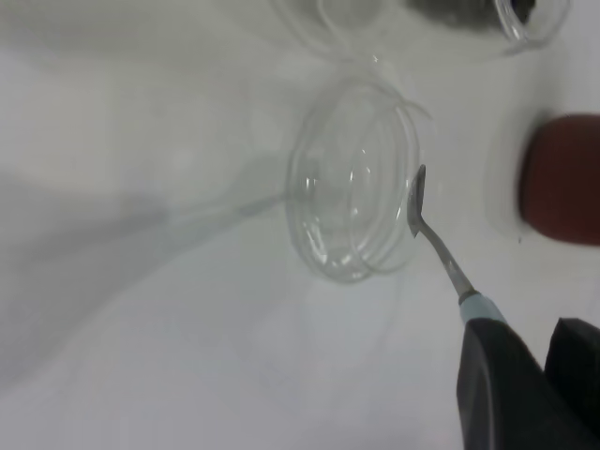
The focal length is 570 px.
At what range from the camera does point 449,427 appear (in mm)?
395

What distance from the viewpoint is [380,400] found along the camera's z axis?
314 mm

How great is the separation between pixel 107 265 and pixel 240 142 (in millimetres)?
63

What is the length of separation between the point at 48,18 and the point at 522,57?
1.034 feet

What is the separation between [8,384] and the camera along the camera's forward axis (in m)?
0.16

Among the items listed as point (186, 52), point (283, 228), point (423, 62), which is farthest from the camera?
point (423, 62)

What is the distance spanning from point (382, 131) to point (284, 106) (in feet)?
0.22

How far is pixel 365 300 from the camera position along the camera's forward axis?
11.20 inches

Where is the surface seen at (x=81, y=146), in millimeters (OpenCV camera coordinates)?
(-62, -23, 159)

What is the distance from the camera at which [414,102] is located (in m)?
0.28

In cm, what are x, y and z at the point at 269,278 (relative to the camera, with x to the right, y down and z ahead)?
(-1.5, 1.9, 22.8)

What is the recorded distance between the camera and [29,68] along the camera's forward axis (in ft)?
0.48

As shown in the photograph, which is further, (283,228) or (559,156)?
(559,156)

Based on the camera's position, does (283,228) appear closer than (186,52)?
No

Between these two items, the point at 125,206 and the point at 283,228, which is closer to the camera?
the point at 125,206

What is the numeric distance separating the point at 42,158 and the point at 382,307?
0.19m

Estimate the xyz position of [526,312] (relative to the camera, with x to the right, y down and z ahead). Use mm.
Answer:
(181, 67, 476)

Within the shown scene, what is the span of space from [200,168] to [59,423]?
0.09 metres

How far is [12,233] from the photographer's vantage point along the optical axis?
149mm

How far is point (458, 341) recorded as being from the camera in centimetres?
38.2

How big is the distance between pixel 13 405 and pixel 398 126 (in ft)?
0.65

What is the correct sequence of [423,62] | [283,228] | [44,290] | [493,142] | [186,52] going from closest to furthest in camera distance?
[44,290] → [186,52] → [283,228] → [423,62] → [493,142]

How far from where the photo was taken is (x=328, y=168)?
243mm
